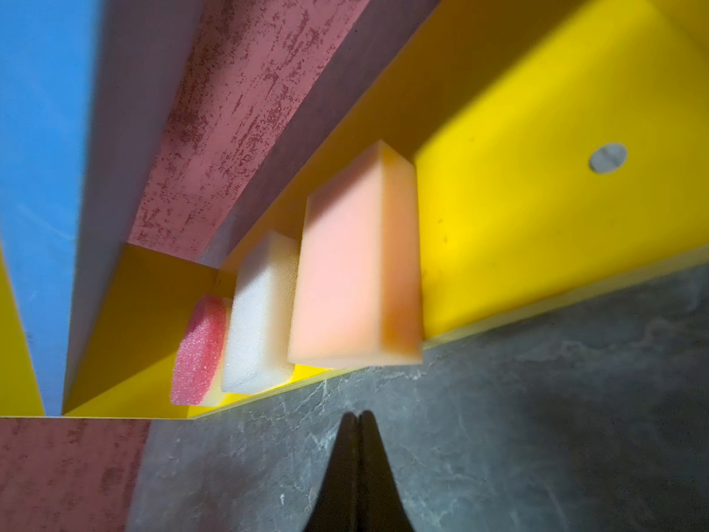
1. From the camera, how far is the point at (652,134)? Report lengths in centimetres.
Its depth is about 9.0 cm.
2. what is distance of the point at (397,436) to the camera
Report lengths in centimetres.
Roughly 14.7 cm from the viewpoint.
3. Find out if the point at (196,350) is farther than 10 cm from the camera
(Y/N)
Y
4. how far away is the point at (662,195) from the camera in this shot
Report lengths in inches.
Roughly 3.3 in.
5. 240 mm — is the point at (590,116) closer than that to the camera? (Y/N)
Y
